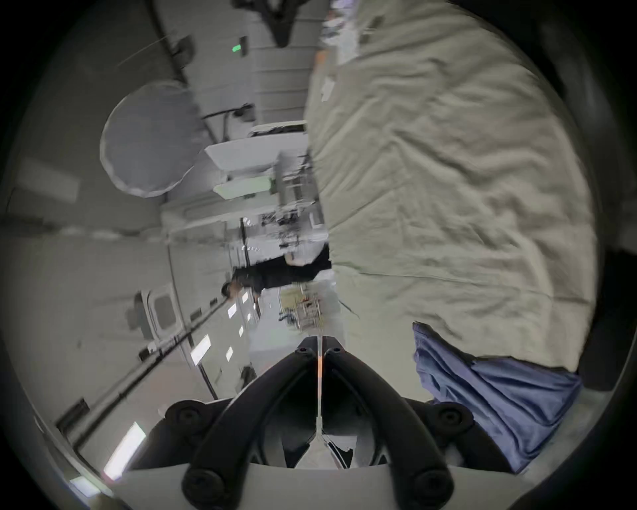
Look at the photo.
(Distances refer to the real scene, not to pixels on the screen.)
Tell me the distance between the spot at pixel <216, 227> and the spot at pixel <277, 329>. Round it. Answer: roughly 5.2 meters
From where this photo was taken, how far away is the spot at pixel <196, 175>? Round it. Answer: roughly 5.8 meters
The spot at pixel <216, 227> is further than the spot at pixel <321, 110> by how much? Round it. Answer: roughly 7.0 meters
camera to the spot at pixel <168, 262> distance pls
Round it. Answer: roughly 5.4 meters
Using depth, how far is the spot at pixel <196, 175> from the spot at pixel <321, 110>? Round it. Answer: roughly 7.2 meters
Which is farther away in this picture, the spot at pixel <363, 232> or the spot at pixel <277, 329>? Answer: the spot at pixel <277, 329>
